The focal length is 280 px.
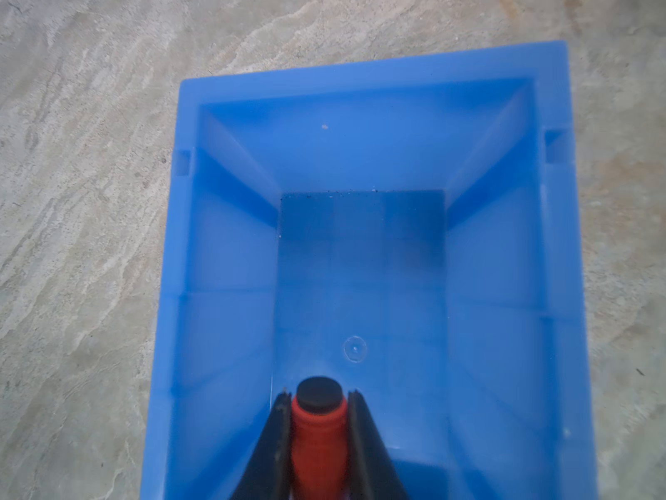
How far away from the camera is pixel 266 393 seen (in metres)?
0.201

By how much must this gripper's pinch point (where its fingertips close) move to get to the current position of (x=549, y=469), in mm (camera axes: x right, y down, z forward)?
(78, 19, 4)

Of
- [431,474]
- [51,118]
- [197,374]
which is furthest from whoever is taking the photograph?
[51,118]

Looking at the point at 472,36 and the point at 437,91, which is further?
the point at 472,36

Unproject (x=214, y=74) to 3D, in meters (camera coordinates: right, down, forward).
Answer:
(-0.109, -0.150, 0.252)

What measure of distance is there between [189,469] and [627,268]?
275mm

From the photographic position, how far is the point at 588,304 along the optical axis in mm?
190

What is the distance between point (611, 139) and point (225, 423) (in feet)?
0.981

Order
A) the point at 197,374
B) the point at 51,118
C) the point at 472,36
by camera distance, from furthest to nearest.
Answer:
the point at 51,118 > the point at 472,36 > the point at 197,374

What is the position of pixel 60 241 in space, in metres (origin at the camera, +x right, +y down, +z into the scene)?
(-0.254, -0.008, 0.251)

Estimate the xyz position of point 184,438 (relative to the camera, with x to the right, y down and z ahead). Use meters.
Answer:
(-0.065, 0.077, 0.120)

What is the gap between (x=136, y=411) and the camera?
0.222 metres

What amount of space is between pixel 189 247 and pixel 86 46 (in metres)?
0.311

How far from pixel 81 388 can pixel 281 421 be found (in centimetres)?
25.8

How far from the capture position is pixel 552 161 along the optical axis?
10.1cm

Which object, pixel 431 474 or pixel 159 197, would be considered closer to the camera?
pixel 431 474

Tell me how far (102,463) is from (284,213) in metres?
0.239

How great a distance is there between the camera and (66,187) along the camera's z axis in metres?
0.257

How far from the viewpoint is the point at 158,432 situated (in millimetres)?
112

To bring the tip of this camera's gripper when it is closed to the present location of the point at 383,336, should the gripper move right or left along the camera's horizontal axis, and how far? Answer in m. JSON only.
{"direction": "right", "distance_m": 0.041}

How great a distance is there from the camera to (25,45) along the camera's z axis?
28.8 cm

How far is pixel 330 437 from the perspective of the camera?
0.239 feet

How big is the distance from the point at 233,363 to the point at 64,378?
0.194m

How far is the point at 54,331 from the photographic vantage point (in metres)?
0.239

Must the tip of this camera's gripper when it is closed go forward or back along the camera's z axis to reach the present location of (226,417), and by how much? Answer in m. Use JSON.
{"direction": "forward", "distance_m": 0.059}

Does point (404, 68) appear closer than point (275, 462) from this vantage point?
No

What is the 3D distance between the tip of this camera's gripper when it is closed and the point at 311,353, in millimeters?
115
